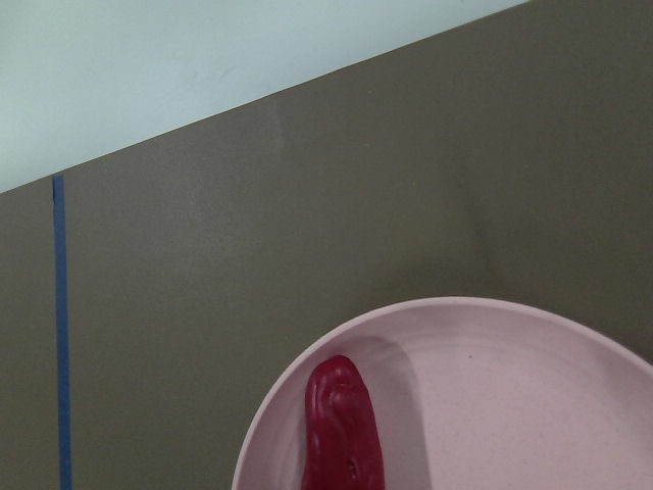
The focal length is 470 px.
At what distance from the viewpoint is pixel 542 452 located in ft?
0.623

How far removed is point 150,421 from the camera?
0.905 ft

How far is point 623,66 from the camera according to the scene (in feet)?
0.660

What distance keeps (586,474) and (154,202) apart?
10.36 inches

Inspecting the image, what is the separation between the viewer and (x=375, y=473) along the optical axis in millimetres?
195

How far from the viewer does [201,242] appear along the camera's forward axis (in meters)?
0.278

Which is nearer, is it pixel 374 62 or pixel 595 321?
pixel 595 321

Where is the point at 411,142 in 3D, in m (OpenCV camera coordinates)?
(0.042, -0.052, 0.235)

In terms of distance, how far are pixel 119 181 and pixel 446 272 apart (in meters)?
0.217

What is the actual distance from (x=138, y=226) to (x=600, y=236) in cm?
25.4

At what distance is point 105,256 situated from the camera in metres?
0.306

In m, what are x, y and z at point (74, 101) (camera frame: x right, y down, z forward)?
(-0.250, -0.145, 0.470)

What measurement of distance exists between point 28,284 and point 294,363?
231 mm

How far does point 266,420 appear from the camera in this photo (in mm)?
215

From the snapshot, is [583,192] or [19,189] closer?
[583,192]

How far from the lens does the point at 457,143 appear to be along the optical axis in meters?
0.225

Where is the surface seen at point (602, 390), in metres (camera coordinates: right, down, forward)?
(0.104, 0.054, 0.178)

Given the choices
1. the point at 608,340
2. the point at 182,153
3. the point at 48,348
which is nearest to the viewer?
the point at 608,340

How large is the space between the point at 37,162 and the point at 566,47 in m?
0.480

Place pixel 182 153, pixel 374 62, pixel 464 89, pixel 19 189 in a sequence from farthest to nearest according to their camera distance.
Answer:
pixel 19 189, pixel 182 153, pixel 374 62, pixel 464 89

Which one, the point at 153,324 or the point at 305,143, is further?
the point at 153,324

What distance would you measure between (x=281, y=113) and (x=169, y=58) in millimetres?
224

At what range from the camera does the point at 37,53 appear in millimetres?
505
